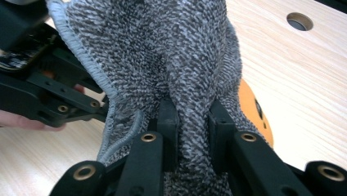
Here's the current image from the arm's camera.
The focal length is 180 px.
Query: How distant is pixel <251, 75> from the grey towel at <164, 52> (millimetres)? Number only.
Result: 224
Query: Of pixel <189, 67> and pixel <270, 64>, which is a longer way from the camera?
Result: pixel <270, 64>
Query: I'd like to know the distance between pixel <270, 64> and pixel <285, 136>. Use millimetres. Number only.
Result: 119
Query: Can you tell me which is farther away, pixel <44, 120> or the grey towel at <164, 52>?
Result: pixel <44, 120>
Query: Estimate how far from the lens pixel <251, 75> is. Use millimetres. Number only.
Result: 273
